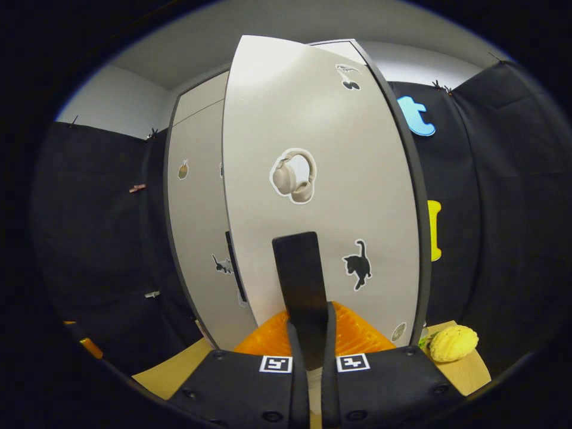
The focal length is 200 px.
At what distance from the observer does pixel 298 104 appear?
14.2 centimetres

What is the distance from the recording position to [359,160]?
15.4cm

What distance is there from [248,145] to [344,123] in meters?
0.092

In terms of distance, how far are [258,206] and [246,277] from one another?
0.180 feet

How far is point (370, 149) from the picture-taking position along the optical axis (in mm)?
158

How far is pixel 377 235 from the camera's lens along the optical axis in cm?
15.4

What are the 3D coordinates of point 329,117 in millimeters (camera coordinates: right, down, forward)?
(36, -100, 150)

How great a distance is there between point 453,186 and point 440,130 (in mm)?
273

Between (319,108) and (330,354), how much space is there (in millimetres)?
203

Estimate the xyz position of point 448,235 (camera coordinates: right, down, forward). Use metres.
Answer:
(0.606, 0.088, 0.524)

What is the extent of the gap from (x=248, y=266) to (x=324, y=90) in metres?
0.190

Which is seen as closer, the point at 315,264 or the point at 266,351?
the point at 266,351

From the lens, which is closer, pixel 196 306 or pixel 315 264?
pixel 315 264

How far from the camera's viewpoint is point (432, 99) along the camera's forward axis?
523 mm

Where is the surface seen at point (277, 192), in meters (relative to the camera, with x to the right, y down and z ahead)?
(-0.006, -0.017, 0.132)

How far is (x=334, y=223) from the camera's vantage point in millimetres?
145

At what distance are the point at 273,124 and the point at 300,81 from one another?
0.070 metres

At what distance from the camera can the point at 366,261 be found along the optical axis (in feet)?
0.491

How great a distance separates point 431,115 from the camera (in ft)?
1.730

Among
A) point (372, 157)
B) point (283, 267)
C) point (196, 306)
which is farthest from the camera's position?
point (196, 306)

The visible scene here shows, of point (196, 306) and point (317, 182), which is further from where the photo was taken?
point (196, 306)

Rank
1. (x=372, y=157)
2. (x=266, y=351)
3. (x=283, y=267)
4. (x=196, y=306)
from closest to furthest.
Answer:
(x=266, y=351) → (x=283, y=267) → (x=372, y=157) → (x=196, y=306)

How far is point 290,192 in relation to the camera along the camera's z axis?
0.135 m
